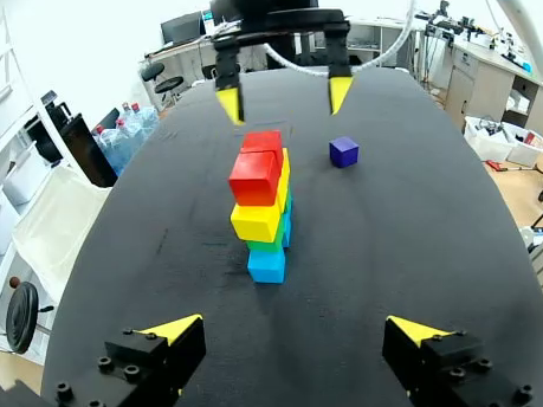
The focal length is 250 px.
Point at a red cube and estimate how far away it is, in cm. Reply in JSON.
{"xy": [253, 179], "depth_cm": 17.3}
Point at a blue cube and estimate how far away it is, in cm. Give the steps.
Position in the image: (264, 264)
Opposite edges: (247, 266), (284, 266)
Size in the image = 284 − 247 = 37 px
Real size ≈ 3.5 cm
Depth = focal length × real size ÷ size in the image = 250 × 3.5 ÷ 37 = 23.6 cm
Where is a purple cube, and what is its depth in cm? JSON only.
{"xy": [343, 149], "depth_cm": 32.3}
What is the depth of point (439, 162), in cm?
34.0
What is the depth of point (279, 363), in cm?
20.0
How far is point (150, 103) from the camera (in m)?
2.280
